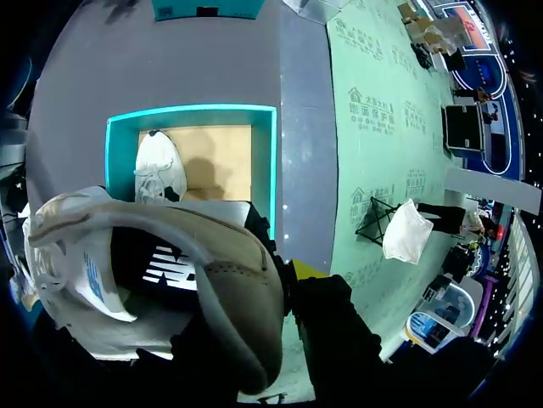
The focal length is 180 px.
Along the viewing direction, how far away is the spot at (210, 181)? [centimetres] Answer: That's 39.0 cm.
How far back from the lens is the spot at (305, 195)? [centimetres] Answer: That's 141.1 cm.
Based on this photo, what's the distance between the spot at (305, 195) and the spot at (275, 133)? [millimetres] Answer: It comes to 1154 mm.
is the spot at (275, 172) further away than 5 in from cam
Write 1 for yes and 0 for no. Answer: 1
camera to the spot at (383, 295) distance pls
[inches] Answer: I'd estimate 90.3 in.
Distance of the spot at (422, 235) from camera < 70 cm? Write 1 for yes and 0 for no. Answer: 0
